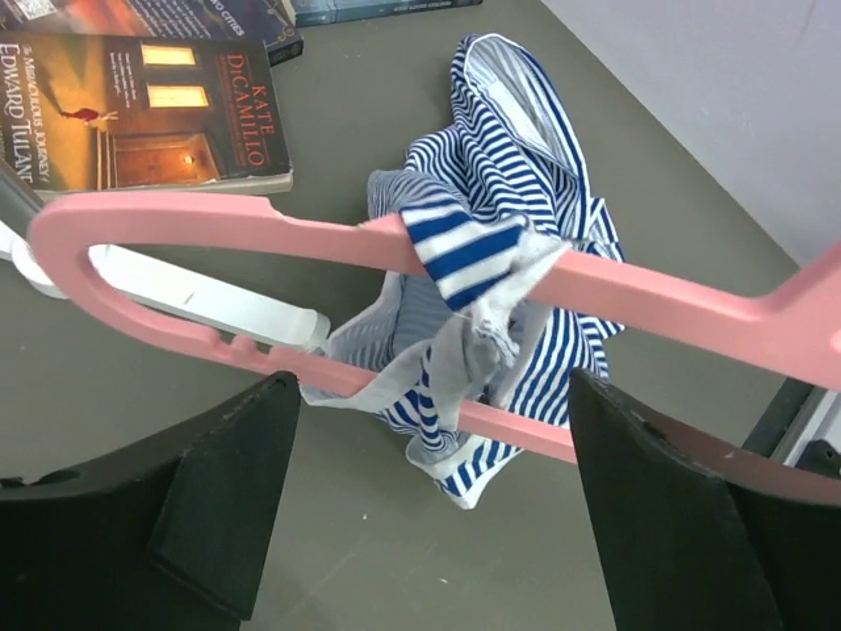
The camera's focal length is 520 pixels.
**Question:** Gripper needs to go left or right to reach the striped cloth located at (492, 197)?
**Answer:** Right.

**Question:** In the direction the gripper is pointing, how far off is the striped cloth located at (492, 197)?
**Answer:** 256 mm.

